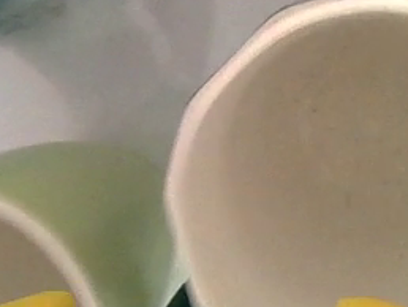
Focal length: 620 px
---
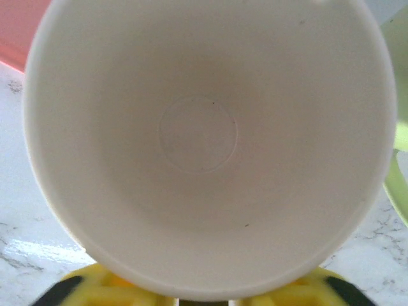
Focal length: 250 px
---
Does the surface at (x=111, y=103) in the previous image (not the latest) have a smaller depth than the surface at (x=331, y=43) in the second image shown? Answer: no
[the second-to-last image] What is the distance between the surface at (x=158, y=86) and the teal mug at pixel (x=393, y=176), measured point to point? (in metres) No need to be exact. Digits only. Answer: 0.09
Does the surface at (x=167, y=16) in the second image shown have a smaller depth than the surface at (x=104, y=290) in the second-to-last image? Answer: yes
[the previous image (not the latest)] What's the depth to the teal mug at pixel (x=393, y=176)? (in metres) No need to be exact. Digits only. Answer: 0.22
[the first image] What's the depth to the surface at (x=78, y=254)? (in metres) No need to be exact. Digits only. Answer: 0.15
